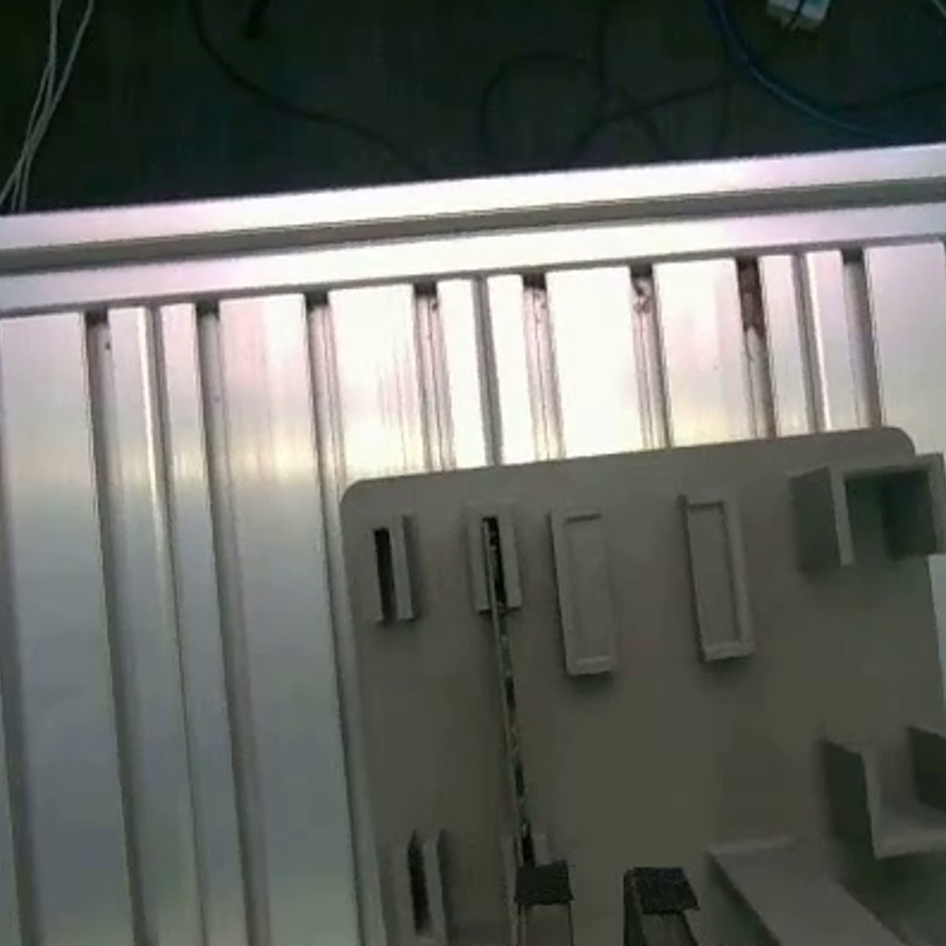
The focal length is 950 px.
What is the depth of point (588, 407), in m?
0.345
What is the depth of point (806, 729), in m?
0.334
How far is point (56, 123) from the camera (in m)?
1.173
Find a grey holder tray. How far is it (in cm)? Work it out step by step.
Location: (725, 665)
Opposite edges: (368, 788), (945, 726)
Size in pixels = √((945 − 368)² + (788 − 726)²) = 580 px
Actual size ≈ 20.5 cm
Distance = focal length × actual size / size in pixels = 950 × 20.5 / 580 = 33.6 cm
